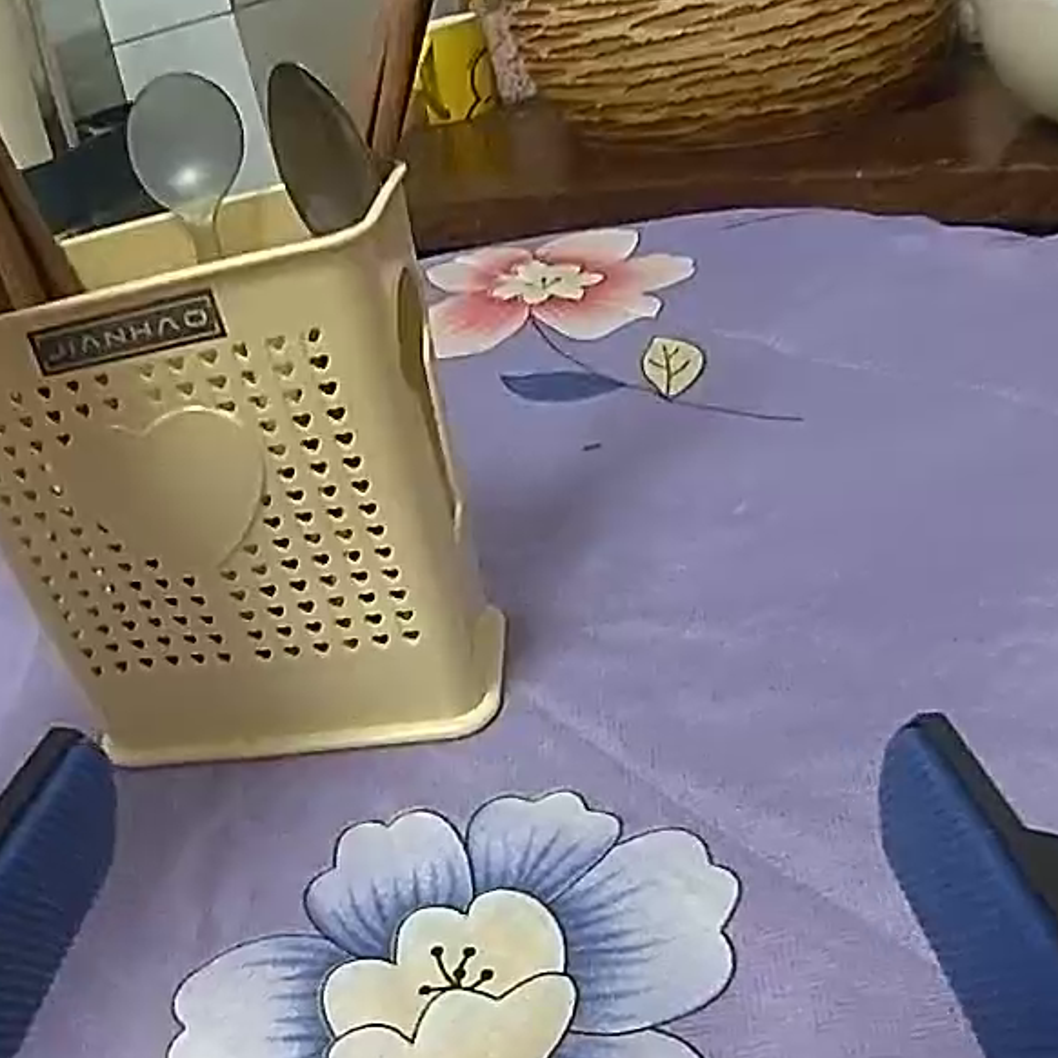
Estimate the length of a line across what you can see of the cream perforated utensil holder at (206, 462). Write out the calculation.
Actual size ≈ 16.9 cm
Edge pixels: (138, 222), (257, 757)
Size in pixels = √((257 - 138)² + (757 - 222)²) = 548 px
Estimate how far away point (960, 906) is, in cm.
9.0
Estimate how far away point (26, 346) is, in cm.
26.7
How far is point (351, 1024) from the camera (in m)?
0.237
